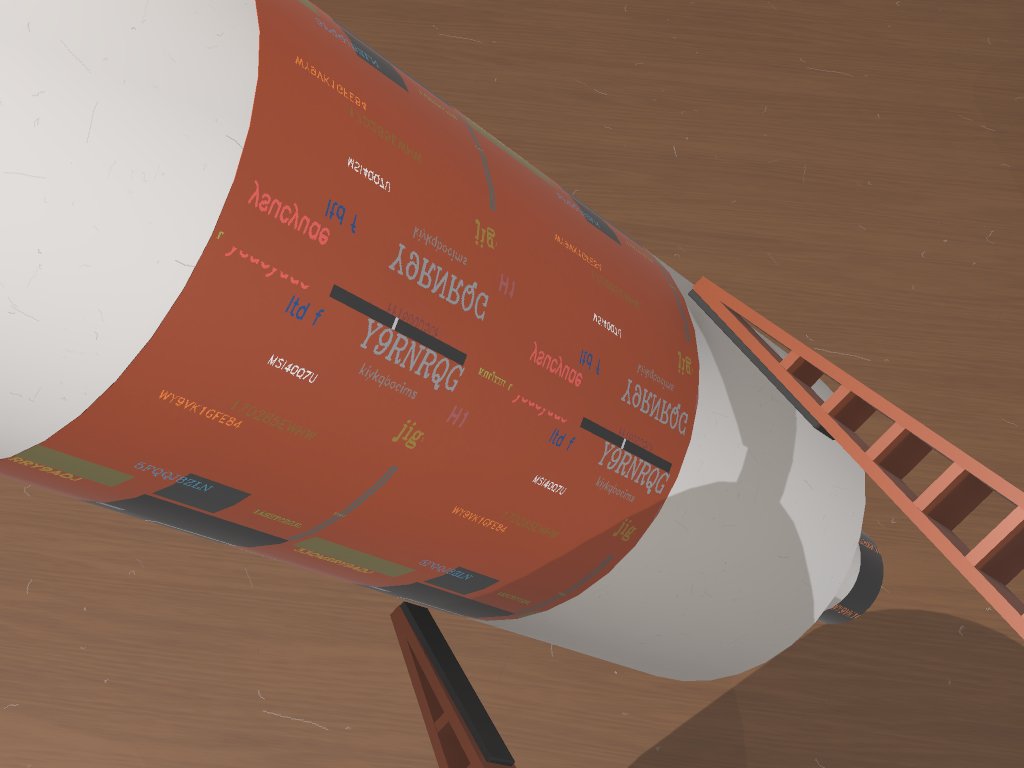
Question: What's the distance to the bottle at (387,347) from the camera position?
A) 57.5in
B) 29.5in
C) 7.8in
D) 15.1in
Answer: C

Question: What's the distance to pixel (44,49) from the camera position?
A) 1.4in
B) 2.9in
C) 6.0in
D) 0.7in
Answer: C

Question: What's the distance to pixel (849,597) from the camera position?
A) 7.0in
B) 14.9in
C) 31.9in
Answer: B

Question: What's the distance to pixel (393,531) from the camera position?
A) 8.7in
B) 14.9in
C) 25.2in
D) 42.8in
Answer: A

